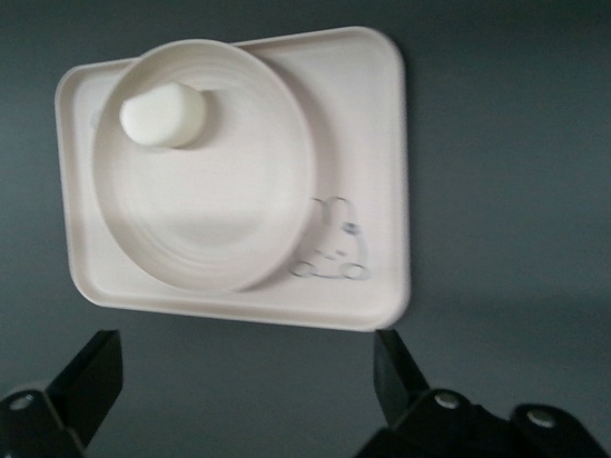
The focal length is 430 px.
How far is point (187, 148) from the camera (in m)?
0.361
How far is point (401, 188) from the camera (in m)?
0.306
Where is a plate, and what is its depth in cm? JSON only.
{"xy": [209, 213], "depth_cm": 36.0}
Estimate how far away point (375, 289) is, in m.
0.319
